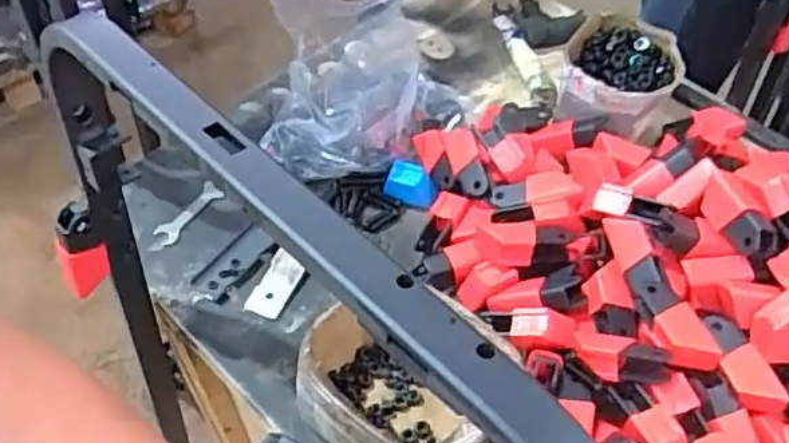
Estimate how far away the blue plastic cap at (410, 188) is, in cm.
78.7
